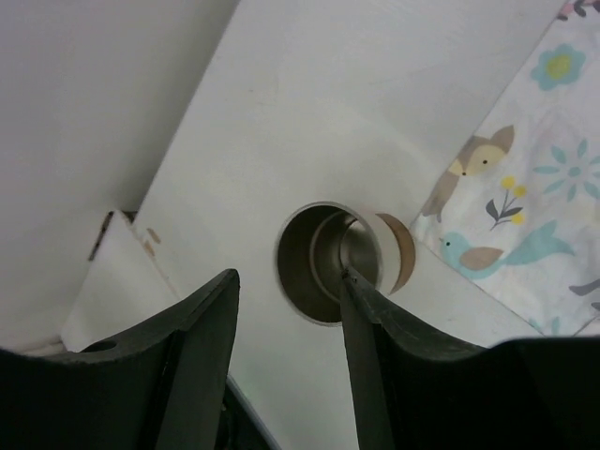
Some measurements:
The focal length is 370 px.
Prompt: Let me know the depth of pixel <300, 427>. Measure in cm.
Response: about 34.3 centimetres

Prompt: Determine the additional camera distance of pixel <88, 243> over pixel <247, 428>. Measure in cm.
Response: about 14.4 centimetres

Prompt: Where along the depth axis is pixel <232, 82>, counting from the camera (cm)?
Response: about 38.2 centimetres

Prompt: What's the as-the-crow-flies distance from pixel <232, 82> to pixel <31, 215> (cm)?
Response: about 28.6 centimetres

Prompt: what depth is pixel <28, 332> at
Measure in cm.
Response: about 56.6 centimetres

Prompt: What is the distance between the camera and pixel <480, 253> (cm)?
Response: about 25.2 centimetres

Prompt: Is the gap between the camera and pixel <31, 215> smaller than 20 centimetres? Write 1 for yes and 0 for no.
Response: 0

